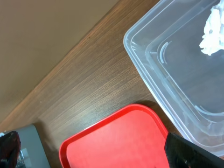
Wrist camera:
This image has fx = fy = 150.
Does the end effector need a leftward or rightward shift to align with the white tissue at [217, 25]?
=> Right
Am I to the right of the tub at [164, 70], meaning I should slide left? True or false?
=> False
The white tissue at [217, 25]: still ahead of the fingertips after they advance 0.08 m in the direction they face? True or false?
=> True
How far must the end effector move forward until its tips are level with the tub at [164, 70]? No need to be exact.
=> 19 cm
